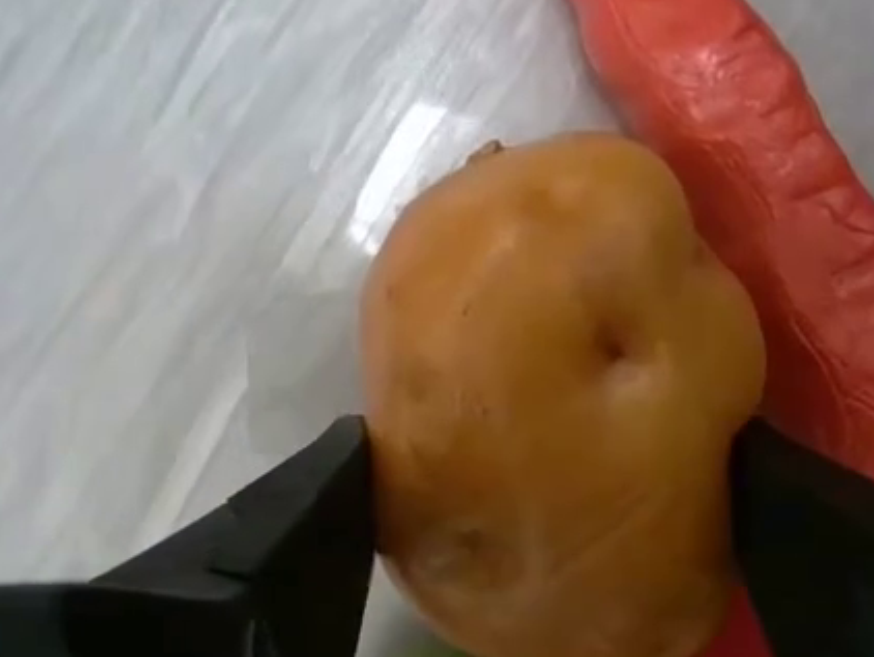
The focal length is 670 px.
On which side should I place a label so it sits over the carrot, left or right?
right

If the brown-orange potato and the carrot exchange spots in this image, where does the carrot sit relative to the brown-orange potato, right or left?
left

